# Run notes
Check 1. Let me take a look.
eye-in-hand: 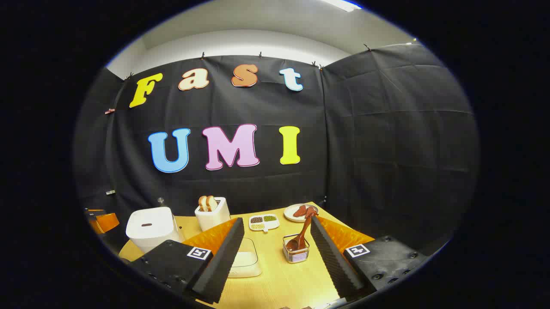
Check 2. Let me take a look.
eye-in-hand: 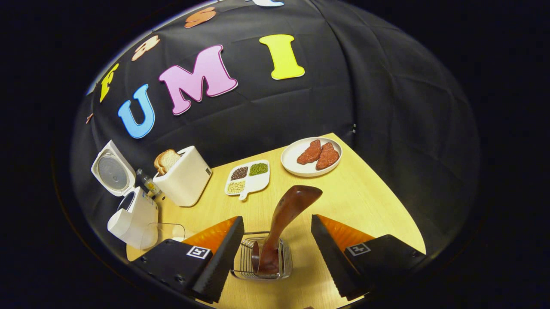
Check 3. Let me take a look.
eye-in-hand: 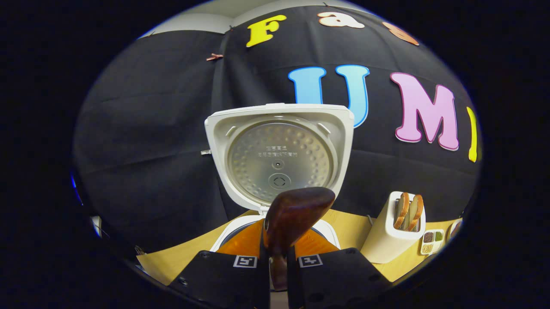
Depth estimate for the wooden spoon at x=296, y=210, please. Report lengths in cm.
6.5 cm.
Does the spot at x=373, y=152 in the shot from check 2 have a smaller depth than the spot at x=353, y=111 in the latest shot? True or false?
False.
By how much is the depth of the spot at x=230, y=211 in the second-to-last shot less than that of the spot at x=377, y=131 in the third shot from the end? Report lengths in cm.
42.3 cm.
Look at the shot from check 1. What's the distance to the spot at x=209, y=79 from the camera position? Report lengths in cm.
76.7 cm.
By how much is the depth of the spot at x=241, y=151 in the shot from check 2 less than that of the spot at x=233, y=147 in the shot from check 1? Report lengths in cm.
17.7 cm.
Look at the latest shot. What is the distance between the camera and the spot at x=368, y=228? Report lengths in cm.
35.4 cm.
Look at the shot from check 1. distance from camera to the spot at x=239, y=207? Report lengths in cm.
88.5 cm.
